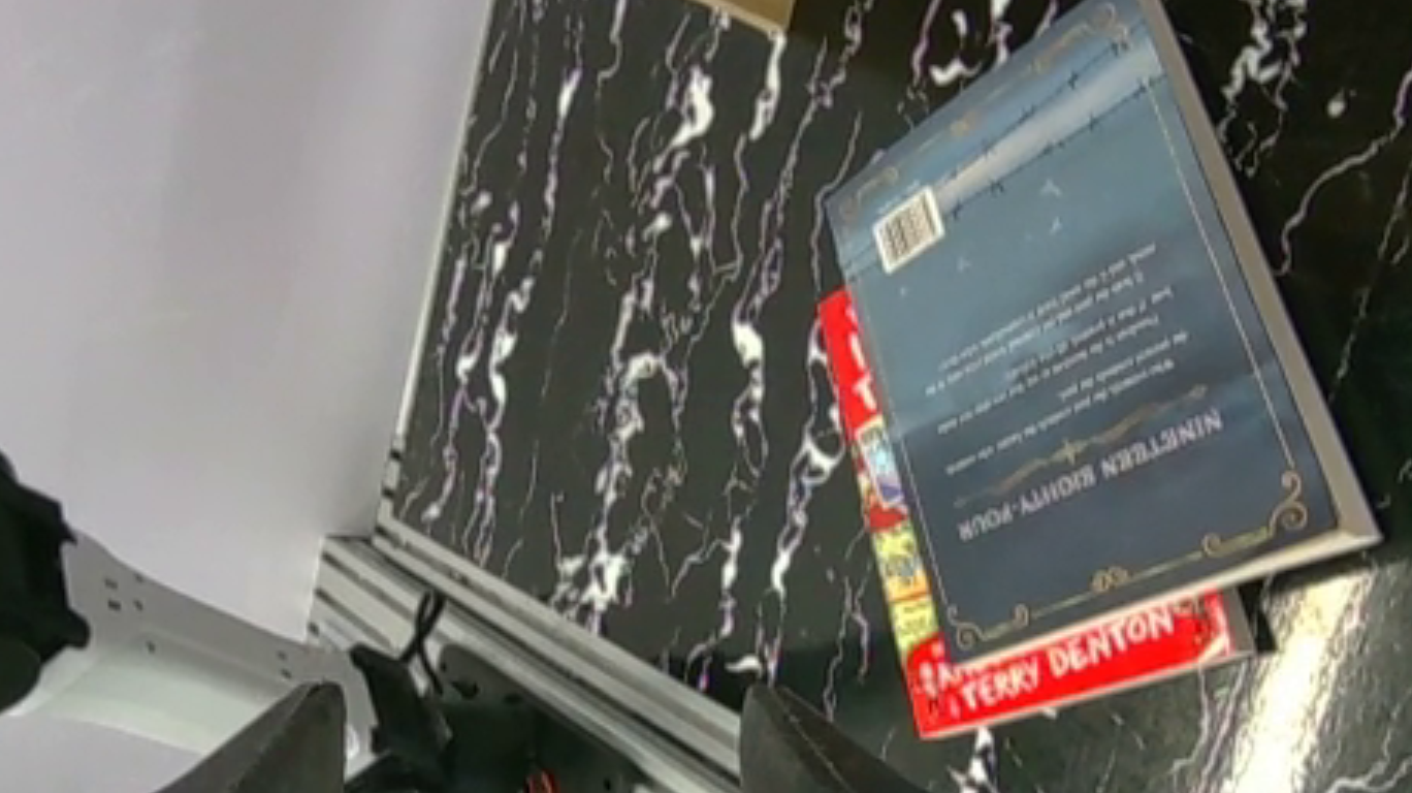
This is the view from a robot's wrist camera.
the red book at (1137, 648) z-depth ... 413 mm
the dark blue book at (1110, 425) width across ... 144 mm
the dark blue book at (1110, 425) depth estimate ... 410 mm
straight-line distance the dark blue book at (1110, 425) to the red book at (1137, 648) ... 77 mm
